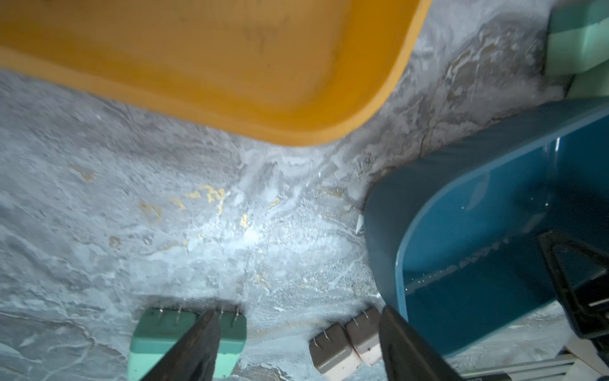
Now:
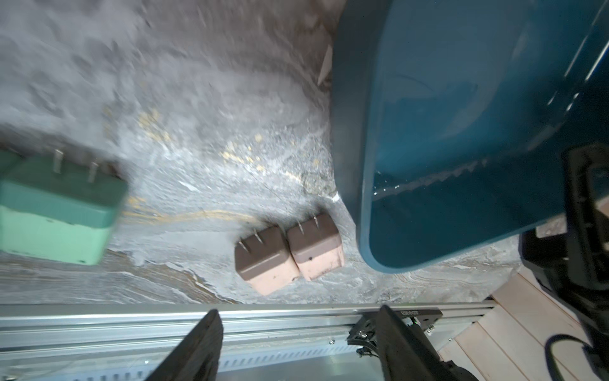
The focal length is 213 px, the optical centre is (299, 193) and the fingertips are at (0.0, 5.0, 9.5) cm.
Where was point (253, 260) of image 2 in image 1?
[326, 356]
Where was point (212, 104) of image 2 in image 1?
[294, 261]
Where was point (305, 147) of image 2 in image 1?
[352, 268]
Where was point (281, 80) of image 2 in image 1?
[333, 238]
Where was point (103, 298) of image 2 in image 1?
out of view
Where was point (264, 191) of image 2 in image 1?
[327, 302]
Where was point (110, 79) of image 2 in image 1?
[243, 264]
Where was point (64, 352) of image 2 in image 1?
out of view
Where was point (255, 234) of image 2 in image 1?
[324, 333]
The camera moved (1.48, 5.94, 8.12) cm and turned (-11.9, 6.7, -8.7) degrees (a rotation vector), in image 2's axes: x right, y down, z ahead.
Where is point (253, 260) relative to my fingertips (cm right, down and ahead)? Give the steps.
Match in image 1: (326, 356)
Lens distortion: small, but non-square pixels can throw off triangulation
Depth ≈ 16.4 cm
Right of the camera ≈ -3.6 cm
Down from the camera ≈ 4.8 cm
From the fingertips = (right, down, depth) - fingertips = (-3.6, 4.8, 16.4) - (0.0, 5.0, 9.5) = (-3.6, -0.2, 6.9) cm
Between the fingers? no
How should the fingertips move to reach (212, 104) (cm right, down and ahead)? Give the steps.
Match in image 1: (294, 261)
Lens distortion: small, but non-square pixels can throw off triangulation
Depth ≈ 11.7 cm
Right of the camera ≈ -4.8 cm
Down from the camera ≈ -4.6 cm
From the fingertips = (right, down, depth) - fingertips = (-4.8, -4.6, 11.7) - (0.0, 5.0, 9.5) = (-4.8, -9.6, 2.2) cm
Between the fingers? no
